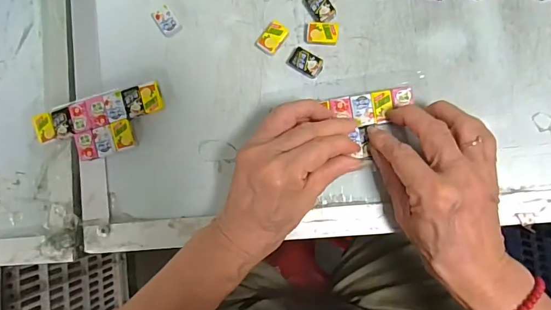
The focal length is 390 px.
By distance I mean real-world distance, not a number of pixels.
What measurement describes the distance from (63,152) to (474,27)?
367mm

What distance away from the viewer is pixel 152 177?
34.4cm

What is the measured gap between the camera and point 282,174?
0.259 meters

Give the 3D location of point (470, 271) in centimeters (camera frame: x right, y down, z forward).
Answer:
(13.1, 7.8, 26.2)

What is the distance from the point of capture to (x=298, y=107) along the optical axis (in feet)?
0.977

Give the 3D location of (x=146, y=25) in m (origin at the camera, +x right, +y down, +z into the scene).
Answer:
(-0.116, -0.117, 0.355)

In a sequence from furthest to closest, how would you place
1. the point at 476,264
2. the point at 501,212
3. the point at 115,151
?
the point at 115,151 > the point at 501,212 > the point at 476,264

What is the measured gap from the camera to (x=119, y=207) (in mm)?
349

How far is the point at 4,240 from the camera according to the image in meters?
0.363

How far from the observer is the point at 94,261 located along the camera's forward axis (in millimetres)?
917

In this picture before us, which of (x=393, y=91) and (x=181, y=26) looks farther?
(x=181, y=26)

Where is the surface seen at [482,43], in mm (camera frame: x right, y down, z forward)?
(168, -90, 318)

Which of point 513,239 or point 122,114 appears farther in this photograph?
point 513,239

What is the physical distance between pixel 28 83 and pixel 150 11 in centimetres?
13.2

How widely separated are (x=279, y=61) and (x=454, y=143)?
0.511ft

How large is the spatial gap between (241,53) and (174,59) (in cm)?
6.1

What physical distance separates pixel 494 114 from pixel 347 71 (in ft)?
0.398

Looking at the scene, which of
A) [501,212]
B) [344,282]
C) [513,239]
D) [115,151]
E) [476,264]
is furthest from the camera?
[513,239]

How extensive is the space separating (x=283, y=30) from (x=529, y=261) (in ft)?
2.742

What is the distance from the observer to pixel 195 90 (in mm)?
345

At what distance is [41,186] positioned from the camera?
0.359 metres

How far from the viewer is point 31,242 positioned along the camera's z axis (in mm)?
357

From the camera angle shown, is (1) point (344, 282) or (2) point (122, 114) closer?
(2) point (122, 114)
